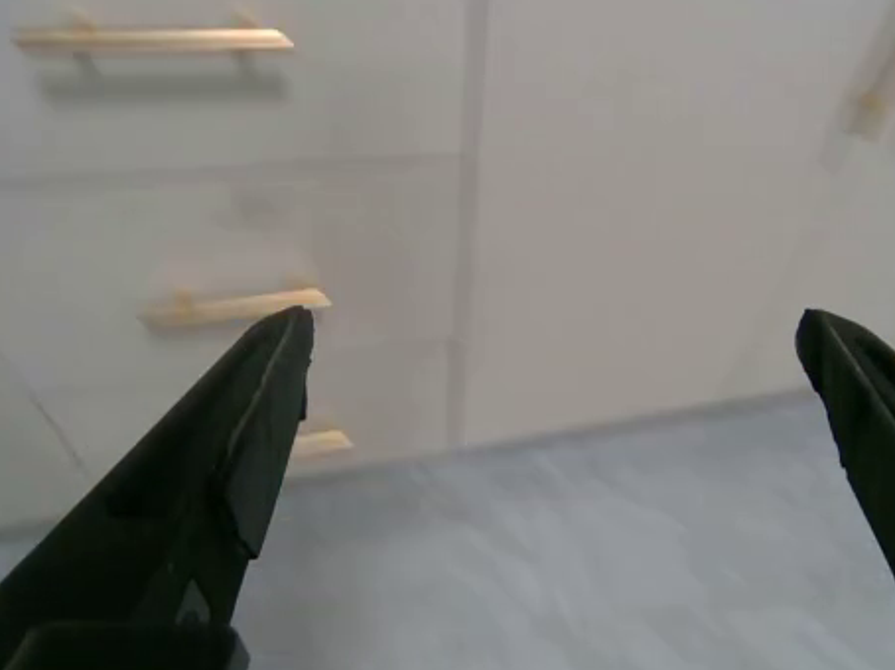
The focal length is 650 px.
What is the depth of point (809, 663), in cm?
84.0
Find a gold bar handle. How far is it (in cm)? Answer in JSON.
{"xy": [180, 314], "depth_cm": 59.4}
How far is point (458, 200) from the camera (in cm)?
60.1
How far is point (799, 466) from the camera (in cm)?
102.0
